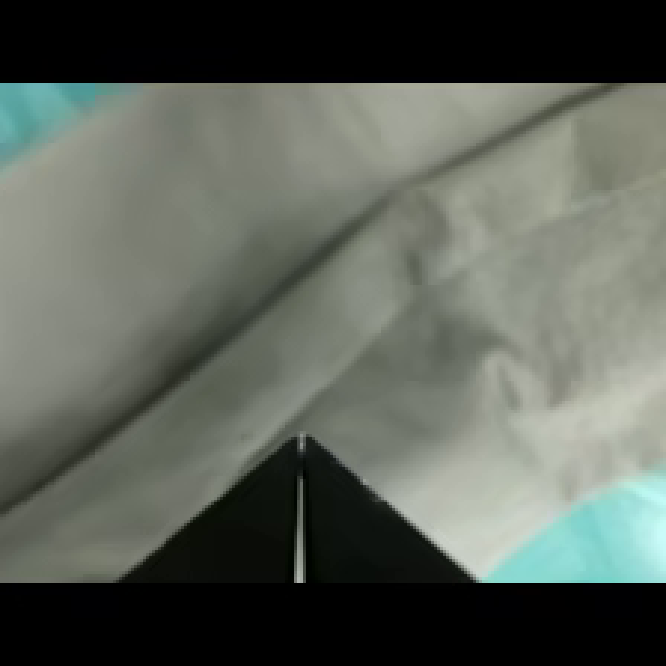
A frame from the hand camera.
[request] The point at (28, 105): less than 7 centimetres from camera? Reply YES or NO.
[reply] NO
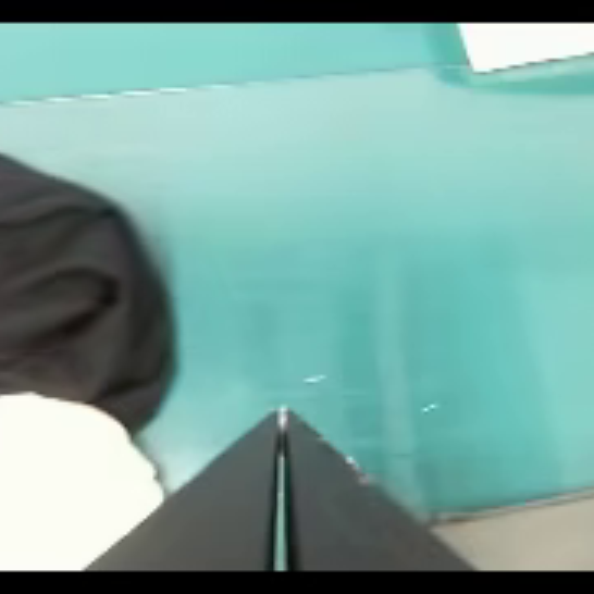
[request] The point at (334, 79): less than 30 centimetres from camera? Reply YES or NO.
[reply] NO
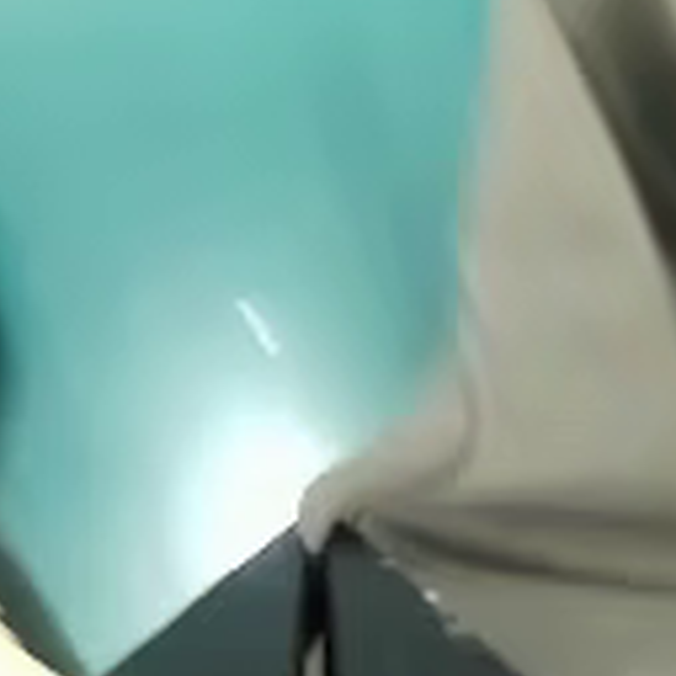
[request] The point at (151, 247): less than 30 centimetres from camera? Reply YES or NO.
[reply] NO
